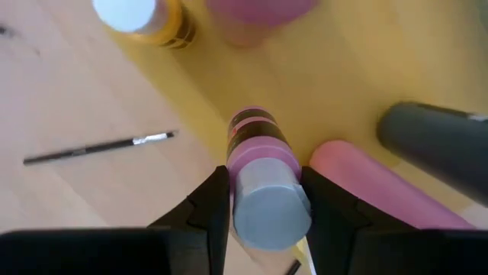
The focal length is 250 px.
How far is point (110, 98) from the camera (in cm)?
21.3
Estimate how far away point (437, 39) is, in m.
0.20
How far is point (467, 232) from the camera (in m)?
0.04
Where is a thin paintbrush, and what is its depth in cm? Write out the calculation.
Location: (110, 145)
Edge pixels: (23, 162), (175, 133)
Apparent size = sqrt((175 - 23)^2 + (162 - 133)^2) = 155 px
Real size ≈ 14.5 cm
Depth = focal length * real size / apparent size = 250 * 14.5 / 155 = 23.4 cm
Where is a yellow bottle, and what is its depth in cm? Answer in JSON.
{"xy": [156, 21], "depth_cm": 11.3}
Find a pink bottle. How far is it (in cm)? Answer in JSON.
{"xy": [341, 163], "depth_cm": 19.0}
